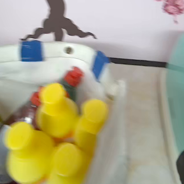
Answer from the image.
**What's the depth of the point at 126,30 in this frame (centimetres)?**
Maybe 55.5cm.

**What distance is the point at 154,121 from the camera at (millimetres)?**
Estimated at 480mm.

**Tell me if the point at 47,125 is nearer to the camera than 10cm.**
No

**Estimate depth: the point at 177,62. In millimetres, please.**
423mm, roughly.

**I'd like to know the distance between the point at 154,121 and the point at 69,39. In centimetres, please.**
approx 33.7cm

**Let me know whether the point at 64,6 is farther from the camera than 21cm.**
Yes

